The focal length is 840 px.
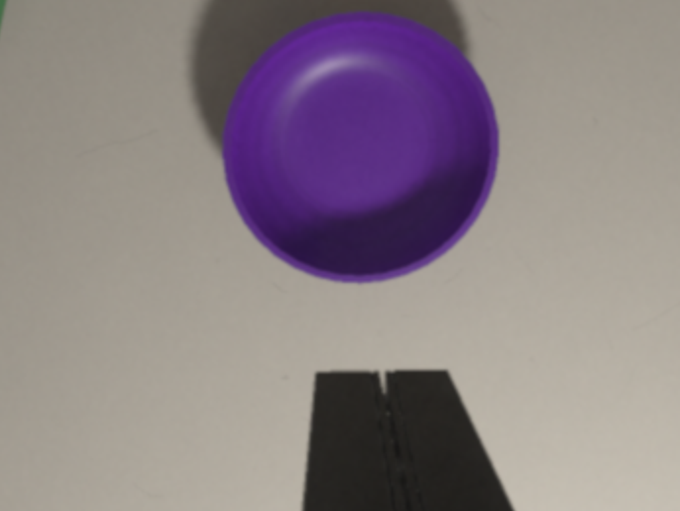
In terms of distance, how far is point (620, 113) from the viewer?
12.28 inches

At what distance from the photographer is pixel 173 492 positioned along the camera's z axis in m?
0.358

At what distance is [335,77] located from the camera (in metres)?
0.298

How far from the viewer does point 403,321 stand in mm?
336

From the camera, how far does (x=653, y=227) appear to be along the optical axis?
0.328 metres

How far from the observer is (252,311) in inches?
13.06

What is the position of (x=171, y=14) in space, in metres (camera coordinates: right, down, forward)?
(-0.059, -0.085, 0.291)

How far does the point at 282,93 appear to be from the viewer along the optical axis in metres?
0.295

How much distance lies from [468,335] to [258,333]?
0.085 meters

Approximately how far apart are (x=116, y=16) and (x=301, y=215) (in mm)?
97

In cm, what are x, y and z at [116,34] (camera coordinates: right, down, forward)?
(-7.9, -7.9, 29.3)

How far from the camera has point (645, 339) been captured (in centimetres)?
34.4

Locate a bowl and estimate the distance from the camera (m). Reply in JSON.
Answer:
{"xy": [360, 148], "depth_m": 0.307}
